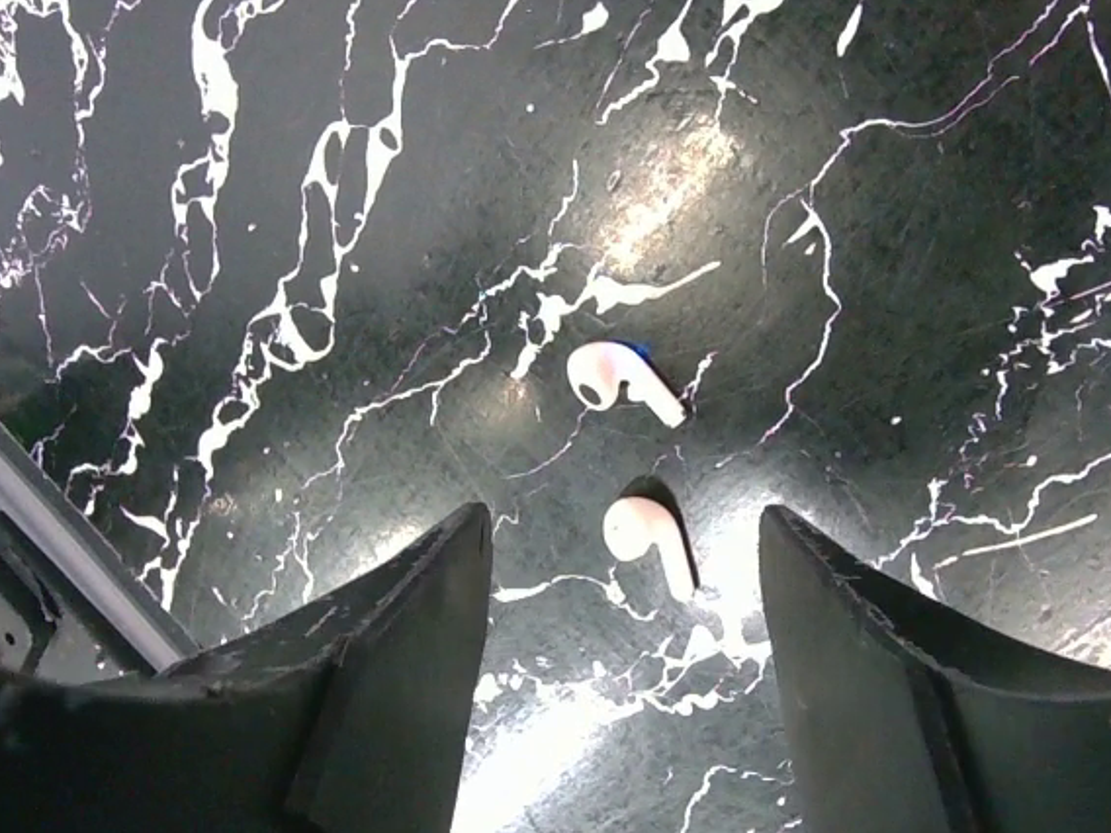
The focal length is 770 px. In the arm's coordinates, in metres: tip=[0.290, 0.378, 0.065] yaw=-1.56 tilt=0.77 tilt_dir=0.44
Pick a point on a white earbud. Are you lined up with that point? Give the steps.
White earbud: pixel (626, 374)
Where the gripper would land if it went straight down: (695, 463)
Error right in the image ≈ -0.017 m
Error up in the image ≈ 0.023 m
Image right, in the arm's axes = (cos(yaw), sin(yaw)) = (cos(-1.56), sin(-1.56)) = (0.011, -1.000)
Image up, in the arm's axes = (-sin(yaw), cos(yaw)) = (1.000, 0.011)
Move = error right * image right + error up * image up = -0.017 * (0.011, -1.000) + 0.023 * (1.000, 0.011) = (0.023, 0.017) m
Goal = tip + move = (0.290, 0.378) + (0.023, 0.017) = (0.313, 0.395) m
Distance to move = sqrt(0.023^2 + 0.017^2) = 0.029 m
Lined up (within 0.02 m)? 0.029 >= 0.02, so no
